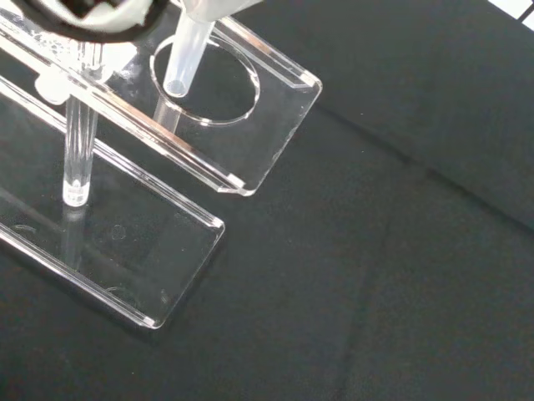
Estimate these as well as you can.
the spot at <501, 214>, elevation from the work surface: 0 centimetres
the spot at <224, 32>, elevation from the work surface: 18 centimetres
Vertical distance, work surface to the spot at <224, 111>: 18 centimetres
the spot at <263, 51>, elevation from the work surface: 18 centimetres
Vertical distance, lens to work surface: 35 centimetres
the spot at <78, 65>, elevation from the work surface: 18 centimetres
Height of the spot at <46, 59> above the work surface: 18 centimetres
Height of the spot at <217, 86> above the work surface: 18 centimetres
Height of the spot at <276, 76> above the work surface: 18 centimetres
